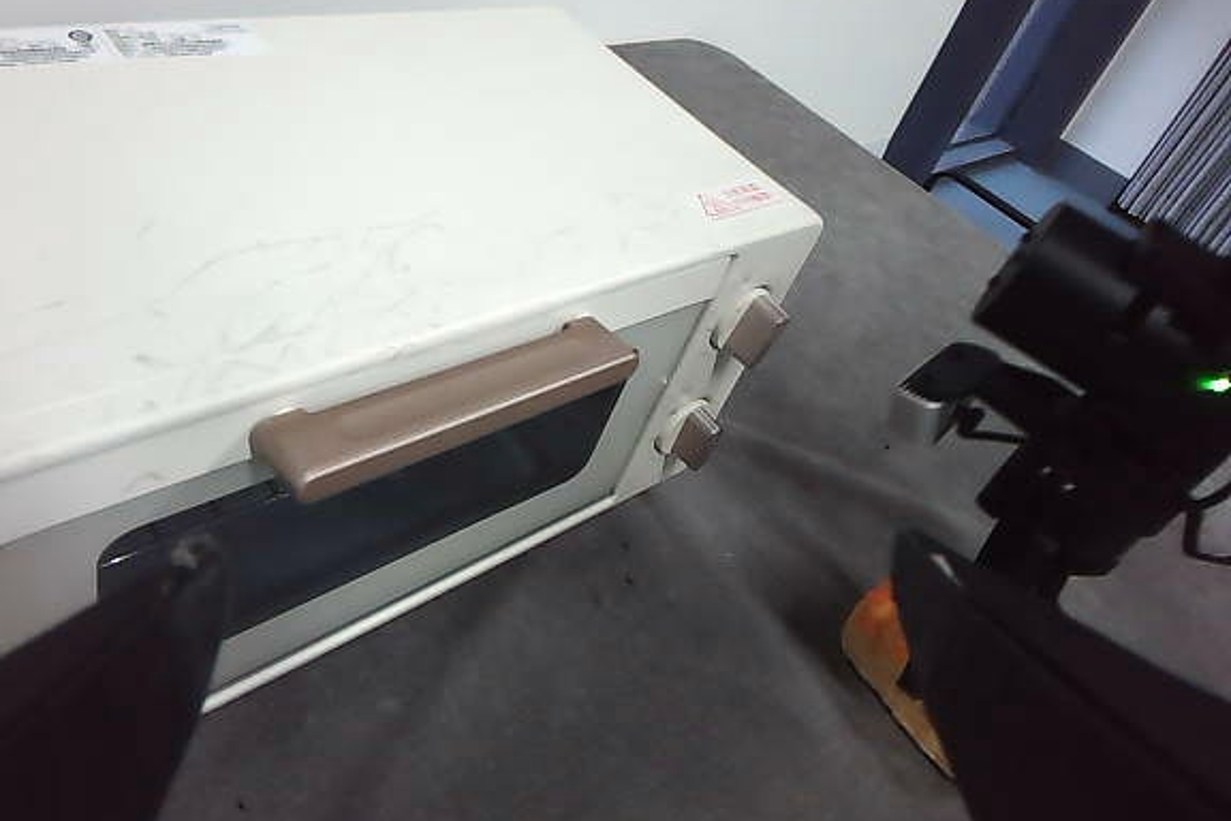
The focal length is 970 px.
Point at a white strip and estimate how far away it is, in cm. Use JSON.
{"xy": [543, 533], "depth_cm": 48.6}
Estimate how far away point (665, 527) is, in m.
0.549
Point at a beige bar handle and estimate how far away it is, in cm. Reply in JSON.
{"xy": [325, 452], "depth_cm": 27.3}
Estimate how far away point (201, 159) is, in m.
0.339
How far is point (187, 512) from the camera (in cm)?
28.6
